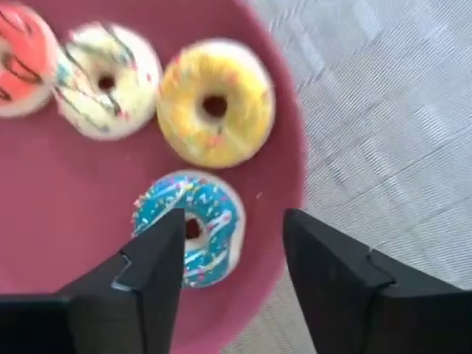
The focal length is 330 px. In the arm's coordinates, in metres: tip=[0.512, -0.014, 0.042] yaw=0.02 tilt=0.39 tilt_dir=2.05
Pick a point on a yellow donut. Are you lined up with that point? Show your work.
Yellow donut: pixel (216, 69)
Where the gripper would land: (248, 216)
Gap right in the picture ≈ -0.011 m
Gap up in the picture ≈ 0.057 m
Picture right, in the arm's axes = (cos(yaw), sin(yaw)) = (cos(0.02), sin(0.02)) = (1.000, 0.020)
Picture up, in the arm's axes = (-sin(yaw), cos(yaw)) = (-0.020, 1.000)
Move = gap right × picture right + gap up × picture up = -0.011 × (1.000, 0.020) + 0.057 × (-0.020, 1.000) = (-0.012, 0.057) m
New position = tip + move = (0.512, -0.014) + (-0.012, 0.057) = (0.500, 0.043) m
Length of the move = √((-0.012)² + 0.057²) = 0.058 m
Lined up (within 0.02 m)? 0.058 ≥ 0.02, so no
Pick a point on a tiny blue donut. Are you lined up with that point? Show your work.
Tiny blue donut: pixel (189, 190)
Where the gripper would land: (248, 216)
Gap right in the picture ≈ -0.023 m
Gap up in the picture ≈ 0.011 m
Picture right, in the arm's axes = (cos(yaw), sin(yaw)) = (cos(0.02), sin(0.02)) = (1.000, 0.020)
Picture up, in the arm's axes = (-sin(yaw), cos(yaw)) = (-0.020, 1.000)
Move = gap right × picture right + gap up × picture up = -0.023 × (1.000, 0.020) + 0.011 × (-0.020, 1.000) = (-0.023, 0.011) m
New position = tip + move = (0.512, -0.014) + (-0.023, 0.011) = (0.489, -0.003) m
Length of the move = √((-0.023)² + 0.011²) = 0.025 m
Lined up (within 0.02 m)? 0.025 ≥ 0.02, so no
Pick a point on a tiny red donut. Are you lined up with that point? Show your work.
Tiny red donut: pixel (3, 40)
Where the gripper would land: (248, 216)
Gap right in the picture ≈ -0.107 m
Gap up in the picture ≈ 0.076 m
Picture right, in the arm's axes = (cos(yaw), sin(yaw)) = (cos(0.02), sin(0.02)) = (1.000, 0.020)
Picture up, in the arm's axes = (-sin(yaw), cos(yaw)) = (-0.020, 1.000)
Move = gap right × picture right + gap up × picture up = -0.107 × (1.000, 0.020) + 0.076 × (-0.020, 1.000) = (-0.109, 0.074) m
New position = tip + move = (0.512, -0.014) + (-0.109, 0.074) = (0.403, 0.060) m
Length of the move = √((-0.109)² + 0.074²) = 0.132 m
Lined up (within 0.02 m)? 0.132 ≥ 0.02, so no
